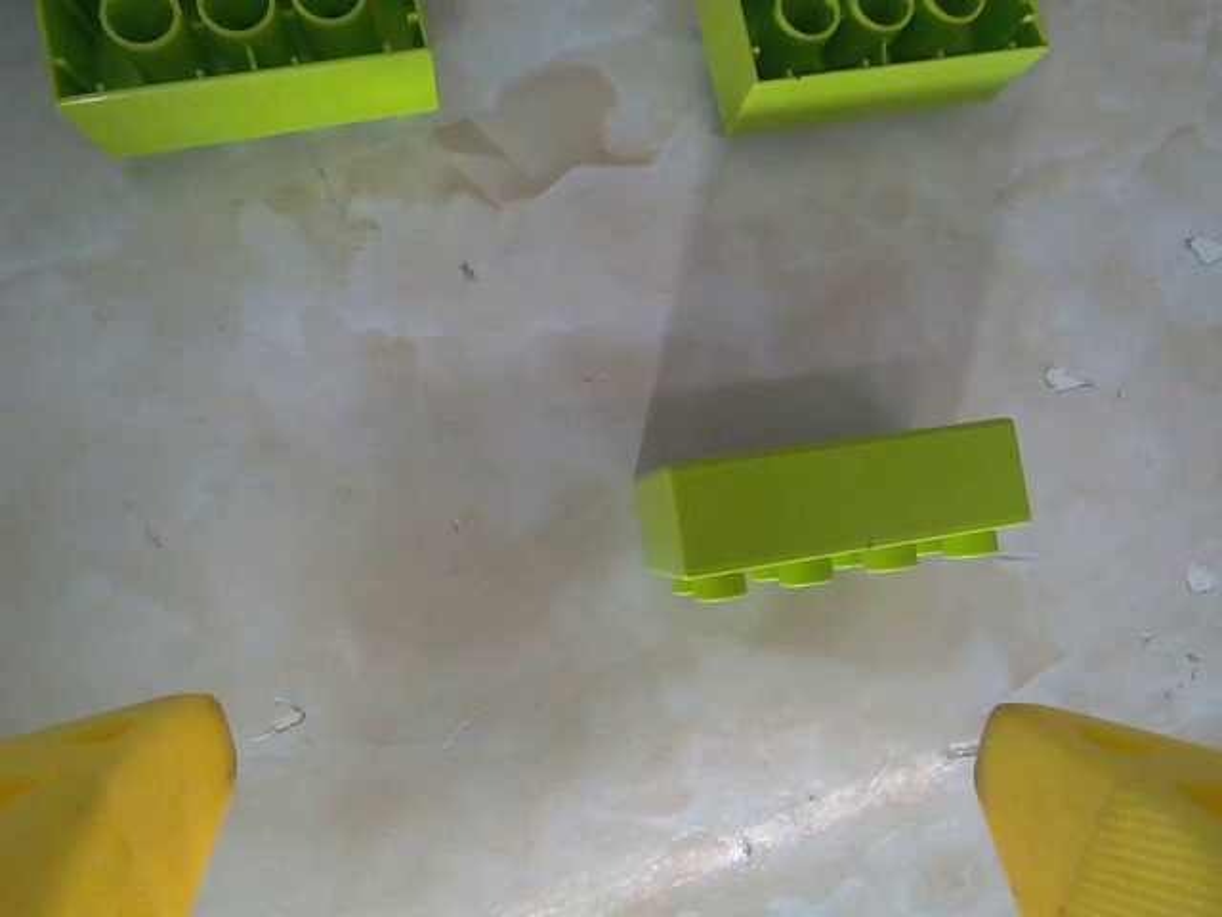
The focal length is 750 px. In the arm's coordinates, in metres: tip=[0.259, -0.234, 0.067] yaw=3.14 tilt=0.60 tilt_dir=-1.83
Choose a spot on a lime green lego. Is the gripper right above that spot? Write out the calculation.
Lime green lego: pixel (791, 516)
Spot straight below the gripper: (555, 673)
Error right in the image: about 0.035 m
Error up in the image: about 0.029 m
Image right, in the arm's axes = (cos(yaw), sin(yaw)) = (cos(3.14), sin(3.14)) = (-1.000, 0.002)
Image up, in the arm's axes = (-sin(yaw), cos(yaw)) = (-0.002, -1.000)
Move = error right * image right + error up * image up = 0.035 * (-1.000, 0.002) + 0.029 * (-0.002, -1.000) = (-0.035, -0.029) m
New position = tip + move = (0.259, -0.234) + (-0.035, -0.029) = (0.224, -0.263) m
Length of the move = sqrt((-0.035)^2 + (-0.029)^2) = 0.045 m
Lined up (within 0.02 m)? 0.045 >= 0.02, so no
